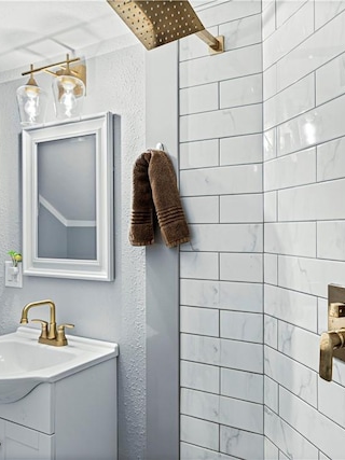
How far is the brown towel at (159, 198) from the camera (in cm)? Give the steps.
Endpoints: (154, 148), (150, 245)
Actual size ≈ 35.4 cm
Apparent size = sqrt((154 - 150)^2 + (245 - 148)^2) = 97 px
Focal length ≈ 390 px
Depth = focal length * actual size / apparent size = 390 * 35.4 / 97 = 142.3 cm
